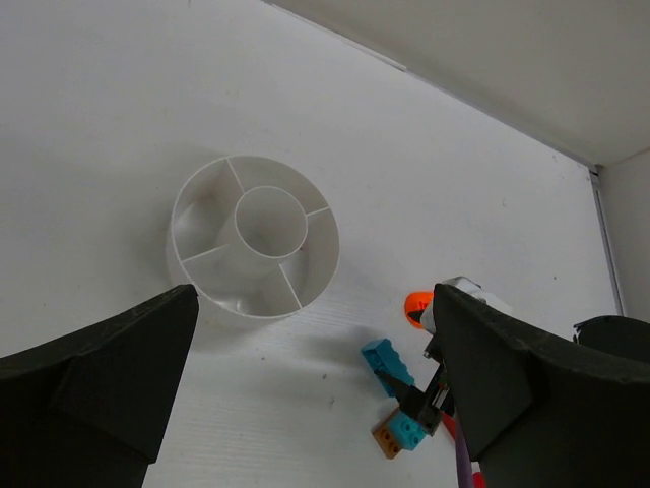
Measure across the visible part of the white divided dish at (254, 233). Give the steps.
True size: about 15.0 cm
Edges: (252, 157), (252, 323)
Apparent size = 323 - 157 = 166 px
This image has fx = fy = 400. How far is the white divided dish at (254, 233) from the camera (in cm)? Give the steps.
Distance from the camera = focal length * true size / apparent size = 400 * 15.0 / 166 = 36.1 cm
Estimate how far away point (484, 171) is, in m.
0.66
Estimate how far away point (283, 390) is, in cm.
40.0
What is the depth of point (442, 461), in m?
0.45
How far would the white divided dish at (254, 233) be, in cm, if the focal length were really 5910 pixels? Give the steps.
Distance from the camera = focal length * true size / apparent size = 5910 * 15.0 / 166 = 534.0 cm
